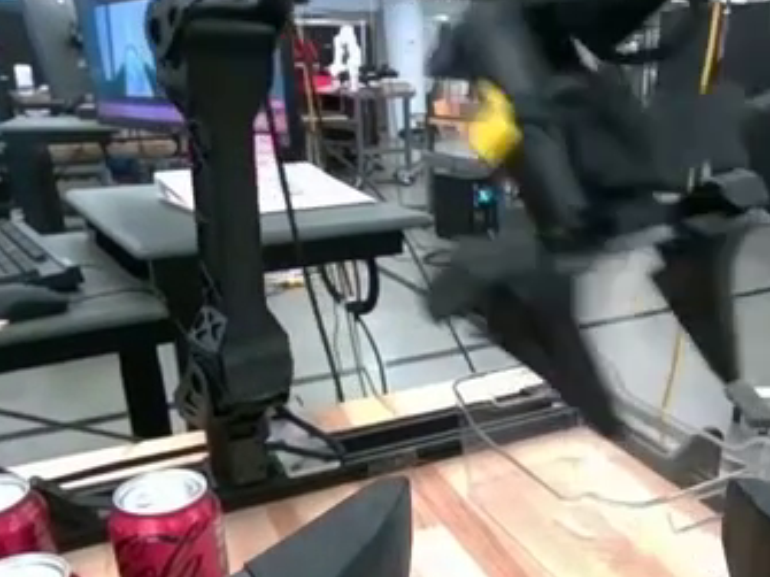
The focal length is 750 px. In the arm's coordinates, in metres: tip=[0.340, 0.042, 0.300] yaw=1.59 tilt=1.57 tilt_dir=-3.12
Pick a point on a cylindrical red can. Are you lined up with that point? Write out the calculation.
Cylindrical red can: at (168, 532)
Where the gripper would land if lowered vertically: below the image
Gap right in the image ≈ -0.216 m
Gap up in the image ≈ 0.294 m
Image right, in the arm's axes = (cos(yaw), sin(yaw)) = (cos(1.59), sin(1.59)) = (-0.019, 1.000)
Image up, in the arm's axes = (-sin(yaw), cos(yaw)) = (-1.000, -0.019)
Move = gap right · image right + gap up · image up = -0.216 · (-0.019, 1.000) + 0.294 · (-1.000, -0.019) = (-0.290, -0.222) m
Target = tip + move = (0.340, 0.042) + (-0.290, -0.222) = (0.050, -0.180) m
Distance to move = √((-0.290)² + (-0.222)²) = 0.365 m
Lined up (within 0.02 m)? 0.365 ≥ 0.02, so no
